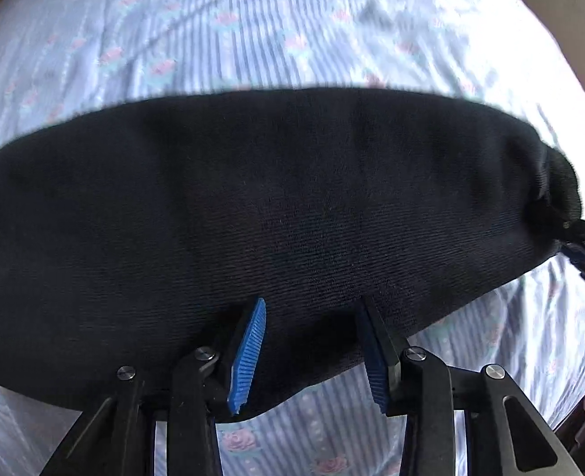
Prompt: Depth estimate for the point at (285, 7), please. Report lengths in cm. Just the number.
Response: 17.3

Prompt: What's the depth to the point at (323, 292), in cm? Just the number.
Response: 12.4

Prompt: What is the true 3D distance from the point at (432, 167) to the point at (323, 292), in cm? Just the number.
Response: 9.6

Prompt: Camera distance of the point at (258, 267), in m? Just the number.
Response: 0.124

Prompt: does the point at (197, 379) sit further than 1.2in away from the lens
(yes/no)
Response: yes

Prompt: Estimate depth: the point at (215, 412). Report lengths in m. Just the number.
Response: 0.064

